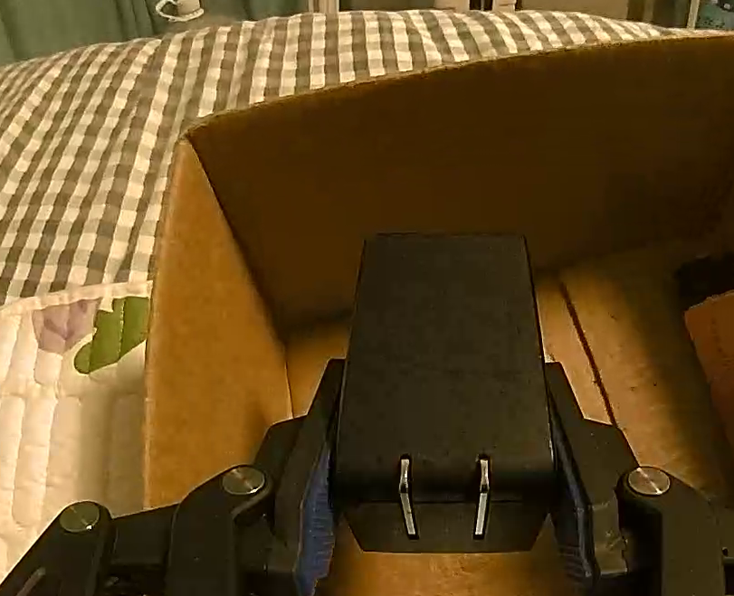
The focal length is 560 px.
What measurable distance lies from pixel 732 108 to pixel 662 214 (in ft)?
0.188

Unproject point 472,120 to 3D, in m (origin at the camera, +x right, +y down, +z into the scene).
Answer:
(0.032, -0.054, 0.161)

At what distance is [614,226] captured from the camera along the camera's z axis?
0.212 metres

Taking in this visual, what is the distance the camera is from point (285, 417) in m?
0.197

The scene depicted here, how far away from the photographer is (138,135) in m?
0.315

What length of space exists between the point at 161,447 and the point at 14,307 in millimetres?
199

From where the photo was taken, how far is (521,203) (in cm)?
19.3

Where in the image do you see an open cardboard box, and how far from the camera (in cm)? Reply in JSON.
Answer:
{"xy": [465, 151], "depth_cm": 17.0}

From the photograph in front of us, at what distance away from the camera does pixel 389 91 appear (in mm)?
149

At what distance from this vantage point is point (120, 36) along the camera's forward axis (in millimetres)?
1856

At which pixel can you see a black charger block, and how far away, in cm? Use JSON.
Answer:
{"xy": [443, 368], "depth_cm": 10.0}

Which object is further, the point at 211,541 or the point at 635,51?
the point at 635,51

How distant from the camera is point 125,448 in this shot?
199mm

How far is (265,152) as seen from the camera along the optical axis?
0.522ft

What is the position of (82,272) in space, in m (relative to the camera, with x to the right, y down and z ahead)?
(-0.143, -0.009, 0.255)

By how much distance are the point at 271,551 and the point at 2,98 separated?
43.9 centimetres

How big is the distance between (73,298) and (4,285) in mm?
51

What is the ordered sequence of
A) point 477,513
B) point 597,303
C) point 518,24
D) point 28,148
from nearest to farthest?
point 477,513 < point 597,303 < point 28,148 < point 518,24

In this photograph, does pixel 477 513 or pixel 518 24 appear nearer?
pixel 477 513
